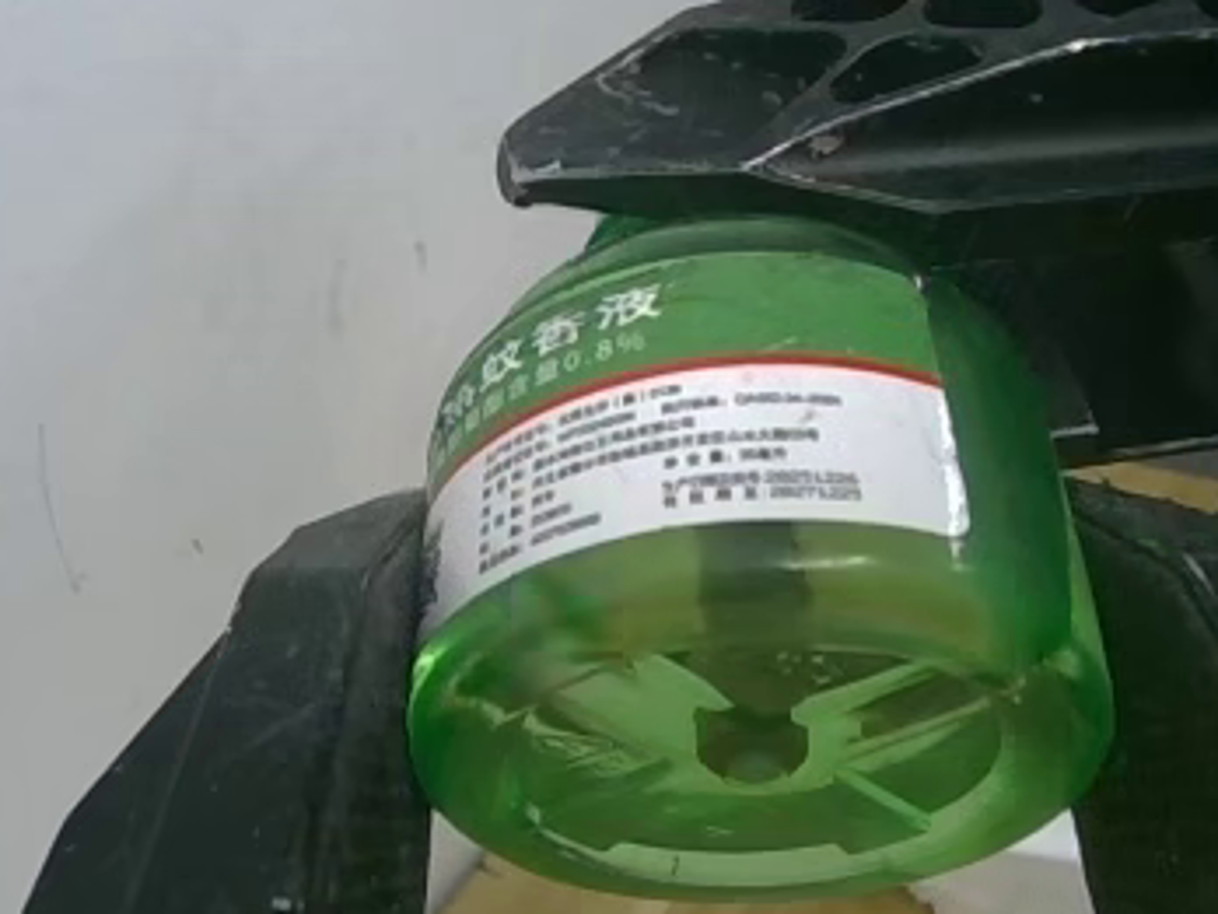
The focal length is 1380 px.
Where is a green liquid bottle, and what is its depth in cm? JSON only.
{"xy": [747, 607], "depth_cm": 7.1}
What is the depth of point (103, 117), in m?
0.294
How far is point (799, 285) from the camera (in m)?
0.083
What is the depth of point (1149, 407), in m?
0.123
